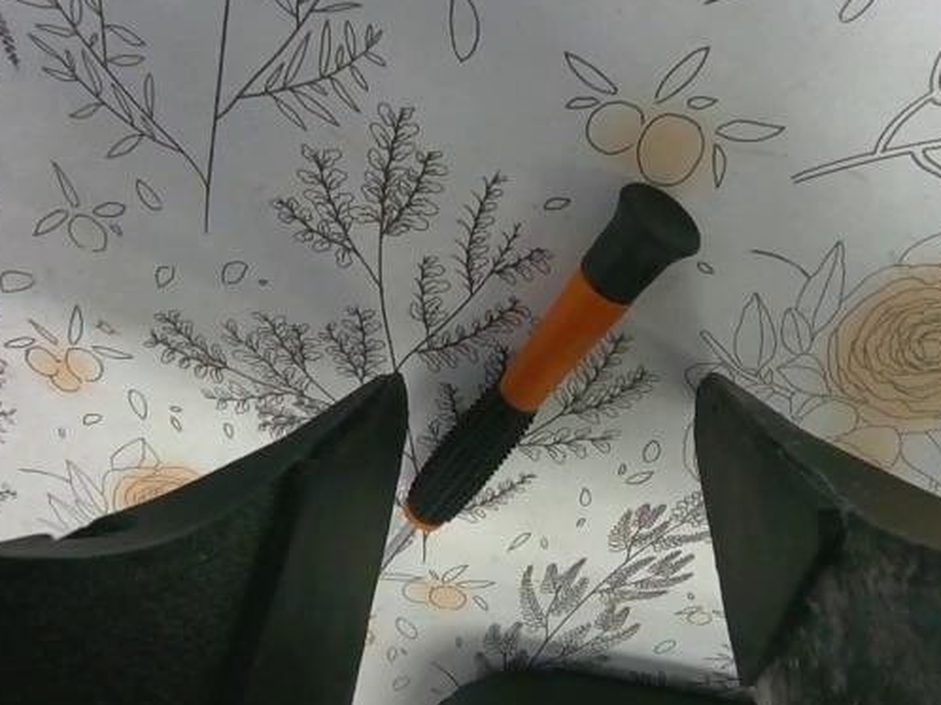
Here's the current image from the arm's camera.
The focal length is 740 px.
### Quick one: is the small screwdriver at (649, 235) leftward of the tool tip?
No.

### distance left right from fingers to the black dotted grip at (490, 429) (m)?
0.01m to the left.

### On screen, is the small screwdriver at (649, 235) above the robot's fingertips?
Yes.

